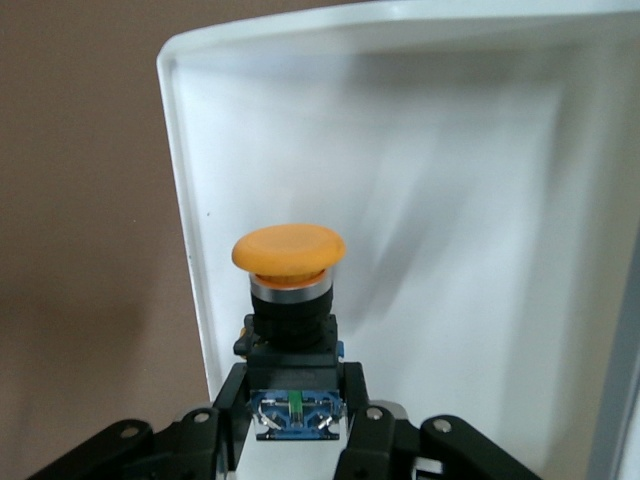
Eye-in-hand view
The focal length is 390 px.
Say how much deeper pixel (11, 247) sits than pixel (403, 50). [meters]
0.22 m
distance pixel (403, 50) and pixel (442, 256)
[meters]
0.11 m
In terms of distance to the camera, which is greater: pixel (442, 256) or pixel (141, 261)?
pixel (141, 261)
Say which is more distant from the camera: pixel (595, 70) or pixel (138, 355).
pixel (138, 355)
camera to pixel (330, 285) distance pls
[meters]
0.14 m
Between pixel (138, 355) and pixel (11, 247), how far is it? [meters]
0.17 m
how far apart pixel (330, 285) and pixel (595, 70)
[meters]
0.16 m
